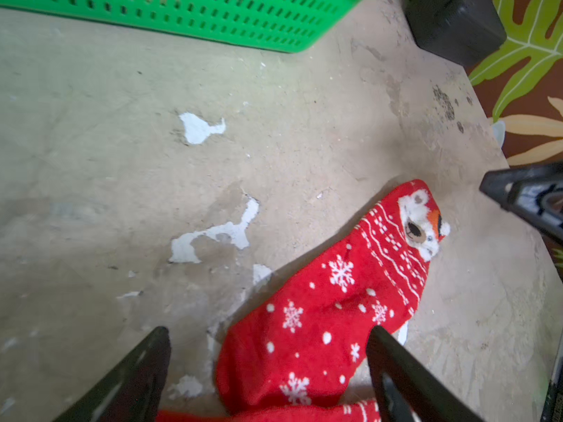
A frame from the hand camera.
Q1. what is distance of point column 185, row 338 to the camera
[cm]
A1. 12cm

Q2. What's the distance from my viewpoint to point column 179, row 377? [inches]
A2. 5in

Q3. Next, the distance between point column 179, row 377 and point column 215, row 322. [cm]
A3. 3cm

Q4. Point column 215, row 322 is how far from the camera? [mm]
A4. 130mm

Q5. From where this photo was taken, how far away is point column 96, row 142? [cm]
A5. 12cm

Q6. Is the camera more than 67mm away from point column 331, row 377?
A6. yes

